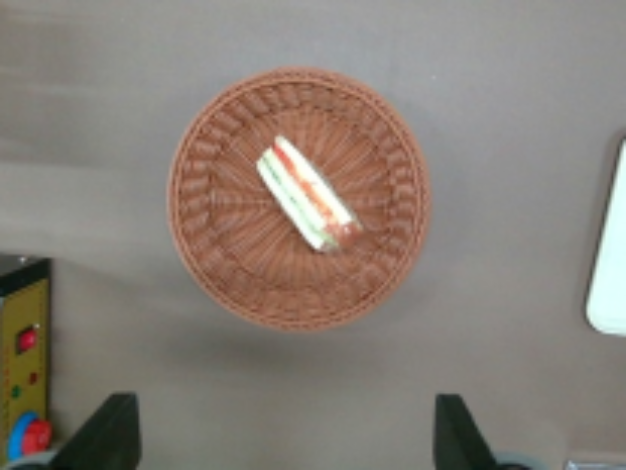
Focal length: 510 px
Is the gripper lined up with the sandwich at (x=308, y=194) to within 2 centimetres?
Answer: no
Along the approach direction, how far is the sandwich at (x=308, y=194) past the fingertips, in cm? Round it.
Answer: 36 centimetres
